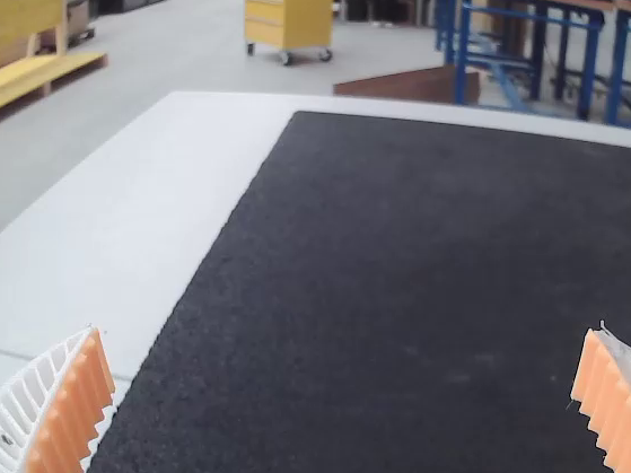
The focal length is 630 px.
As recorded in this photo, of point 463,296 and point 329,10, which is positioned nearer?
point 463,296

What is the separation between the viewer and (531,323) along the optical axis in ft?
1.504

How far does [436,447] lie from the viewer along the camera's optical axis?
34.9 cm

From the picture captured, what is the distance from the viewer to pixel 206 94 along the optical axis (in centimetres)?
104.0

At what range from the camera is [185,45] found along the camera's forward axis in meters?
5.473

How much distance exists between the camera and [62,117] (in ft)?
11.847

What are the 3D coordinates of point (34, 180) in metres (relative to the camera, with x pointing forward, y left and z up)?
(2.731, 1.377, 0.277)

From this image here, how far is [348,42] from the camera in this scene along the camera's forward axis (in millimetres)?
5605

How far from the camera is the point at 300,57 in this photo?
4.979m

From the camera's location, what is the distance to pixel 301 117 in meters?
0.902

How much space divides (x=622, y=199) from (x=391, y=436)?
48.3 centimetres

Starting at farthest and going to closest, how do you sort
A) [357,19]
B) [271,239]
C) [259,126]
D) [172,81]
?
[357,19] → [172,81] → [259,126] → [271,239]

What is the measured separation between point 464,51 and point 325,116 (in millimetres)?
2288

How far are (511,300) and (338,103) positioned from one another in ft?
1.876

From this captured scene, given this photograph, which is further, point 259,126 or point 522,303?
point 259,126

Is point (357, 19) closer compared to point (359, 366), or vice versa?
point (359, 366)

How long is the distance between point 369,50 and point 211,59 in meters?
1.415

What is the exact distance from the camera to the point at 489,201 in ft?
2.148

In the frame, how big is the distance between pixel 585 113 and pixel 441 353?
3.079 meters

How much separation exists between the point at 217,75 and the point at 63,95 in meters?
1.182

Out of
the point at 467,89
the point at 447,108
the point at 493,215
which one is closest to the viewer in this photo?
the point at 493,215

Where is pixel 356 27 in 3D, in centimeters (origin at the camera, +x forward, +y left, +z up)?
(633.9, -41.5, 223.4)

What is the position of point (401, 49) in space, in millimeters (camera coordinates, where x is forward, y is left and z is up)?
(5415, -766, 1706)
